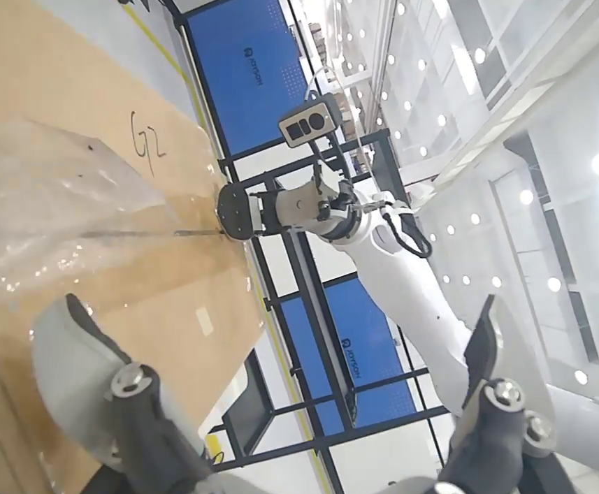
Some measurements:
From where the picture was taken, the surface at column 574, row 186 is about 4.2 m away.
From where the picture was taken, the surface at column 575, row 258 is about 4.2 m away.
From where the picture was taken, the surface at column 179, row 5 is about 3.4 m away.
From where the picture was taken, the surface at column 258, row 19 is about 3.4 m away.
From where the picture was taken, the surface at column 224, row 79 is about 3.4 m away.
From the camera's viewpoint, the closer of the box at column 37, row 84 and the surface at column 125, row 91 is the box at column 37, row 84.
